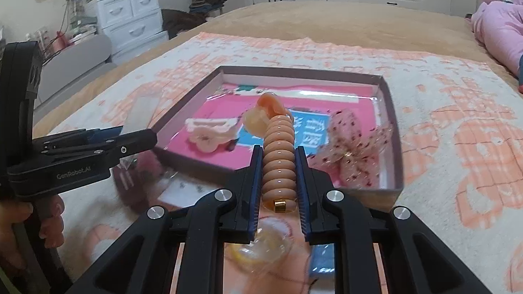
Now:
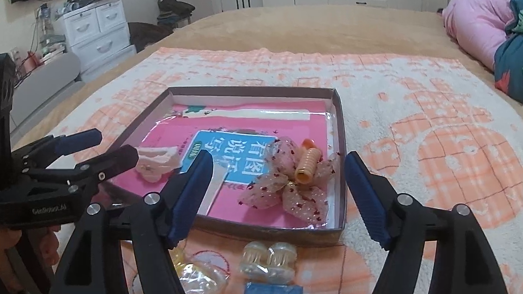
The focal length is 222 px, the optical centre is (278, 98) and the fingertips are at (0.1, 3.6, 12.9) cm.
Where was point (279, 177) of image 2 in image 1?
[339, 147]
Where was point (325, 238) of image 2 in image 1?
[384, 201]
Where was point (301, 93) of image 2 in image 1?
[350, 78]
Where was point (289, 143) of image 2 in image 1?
[350, 115]
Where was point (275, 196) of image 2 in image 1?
[333, 166]
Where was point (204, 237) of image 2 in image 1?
[266, 204]
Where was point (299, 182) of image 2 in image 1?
[356, 153]
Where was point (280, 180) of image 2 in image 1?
[340, 151]
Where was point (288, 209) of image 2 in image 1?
[344, 179]
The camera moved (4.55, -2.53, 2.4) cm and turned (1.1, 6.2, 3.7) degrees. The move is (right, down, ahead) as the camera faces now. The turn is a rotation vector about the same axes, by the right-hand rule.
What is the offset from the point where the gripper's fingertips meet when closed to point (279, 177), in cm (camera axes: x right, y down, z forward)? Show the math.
Same point in image 1: (339, 147)
Lens distortion: too large to triangulate
Estimated depth ≈ 20.5 cm
Right of the camera ≈ 0.1 cm
Down from the camera ≈ 7.6 cm
Offset = (right, down, depth) - fingertips = (0.1, 7.6, 20.5) - (0.1, 3.6, 12.9) = (0.0, 4.0, 7.6) cm
Between the fingers? no
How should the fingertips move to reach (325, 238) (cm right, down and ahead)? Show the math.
Same point in image 1: (384, 201)
Lens distortion: too large to triangulate
Estimated depth ≈ 15.4 cm
Right of the camera ≈ 3.9 cm
Down from the camera ≈ 11.6 cm
Offset = (right, down, depth) - fingertips = (3.9, 11.6, 15.4) - (0.1, 3.6, 12.9) = (3.8, 8.0, 2.5) cm
Between the fingers? no
